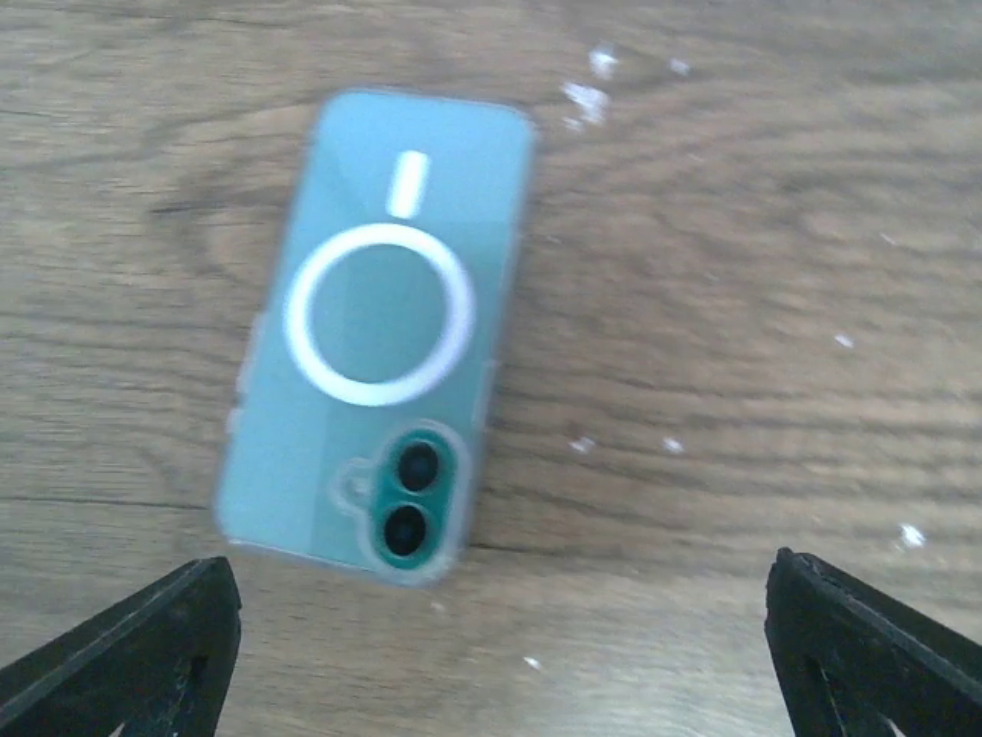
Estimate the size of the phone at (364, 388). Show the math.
Real size ≈ 14.6 cm
Edge pixels: (333, 564), (417, 95)
Size in the image = √((417 − 333)² + (564 − 95)²) = 476 px
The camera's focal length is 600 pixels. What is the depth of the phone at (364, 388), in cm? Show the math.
Depth = focal length × real size / size in the image = 600 × 14.6 / 476 = 18.4 cm
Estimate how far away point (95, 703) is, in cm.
6.3
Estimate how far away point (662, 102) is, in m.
0.197
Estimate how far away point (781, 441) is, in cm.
17.3
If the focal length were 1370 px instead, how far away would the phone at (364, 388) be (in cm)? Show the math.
Depth = focal length × real size / size in the image = 1370 × 14.6 / 476 = 42.0 cm
